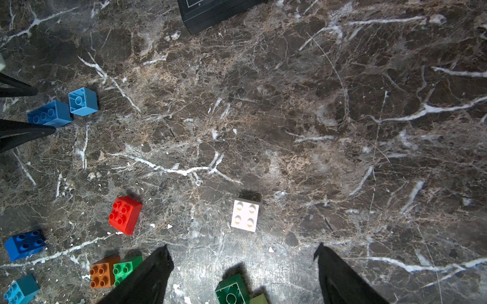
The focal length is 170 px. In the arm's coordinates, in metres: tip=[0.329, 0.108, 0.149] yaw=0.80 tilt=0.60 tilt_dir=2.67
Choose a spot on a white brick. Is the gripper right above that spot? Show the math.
White brick: pixel (245, 215)
Where the gripper would land: (262, 208)
Offset right in the picture ≈ -0.019 m
Offset up in the picture ≈ -0.006 m
Picture right, in the arm's axes = (cos(yaw), sin(yaw)) = (cos(0.80), sin(0.80)) = (0.697, 0.717)
Picture up, in the arm's axes = (-sin(yaw), cos(yaw)) = (-0.717, 0.697)
Move = offset right * picture right + offset up * picture up = -0.019 * (0.697, 0.717) + (-0.006) * (-0.717, 0.697) = (-0.009, -0.018) m
New position = tip + move = (0.329, 0.108) + (-0.009, -0.018) = (0.320, 0.090) m
Length of the move = sqrt((-0.009)^2 + (-0.018)^2) = 0.02012 m
Lined up (within 0.02 m)? 0.02012 >= 0.02, so no
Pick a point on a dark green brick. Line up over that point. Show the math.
Dark green brick: pixel (231, 289)
Where the gripper would land: (262, 208)
Offset right in the picture ≈ -0.037 m
Offset up in the picture ≈ -0.093 m
Picture right, in the arm's axes = (cos(yaw), sin(yaw)) = (cos(0.80), sin(0.80)) = (0.697, 0.717)
Picture up, in the arm's axes = (-sin(yaw), cos(yaw)) = (-0.717, 0.697)
Move = offset right * picture right + offset up * picture up = -0.037 * (0.697, 0.717) + (-0.093) * (-0.717, 0.697) = (0.041, -0.091) m
New position = tip + move = (0.329, 0.108) + (0.041, -0.091) = (0.370, 0.017) m
Length of the move = sqrt(0.041^2 + (-0.091)^2) = 0.100 m
Lined up before moving (within 0.02 m)? 0.100 >= 0.02, so no
